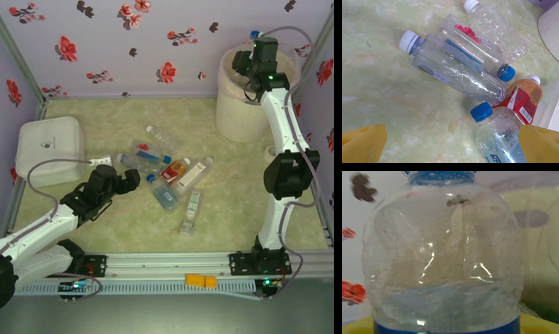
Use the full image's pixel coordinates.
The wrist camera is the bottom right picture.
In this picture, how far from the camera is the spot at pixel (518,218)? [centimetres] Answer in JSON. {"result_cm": 20.6}
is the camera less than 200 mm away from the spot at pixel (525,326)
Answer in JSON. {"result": true}
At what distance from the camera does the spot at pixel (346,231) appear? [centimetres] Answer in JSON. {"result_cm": 27.2}
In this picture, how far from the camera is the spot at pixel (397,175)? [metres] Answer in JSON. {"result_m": 0.221}
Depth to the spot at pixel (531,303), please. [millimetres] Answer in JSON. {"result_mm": 340}
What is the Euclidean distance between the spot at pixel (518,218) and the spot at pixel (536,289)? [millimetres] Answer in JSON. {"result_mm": 157}
